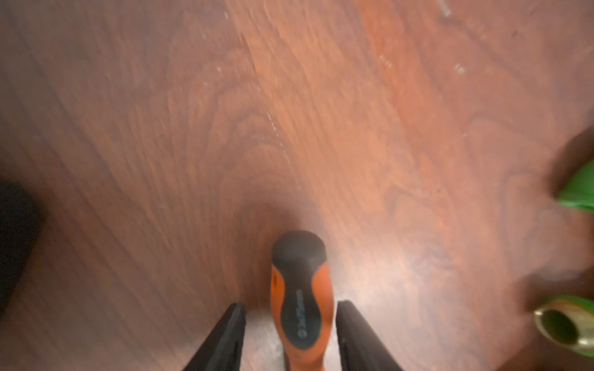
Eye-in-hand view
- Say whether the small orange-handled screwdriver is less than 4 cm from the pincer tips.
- Yep
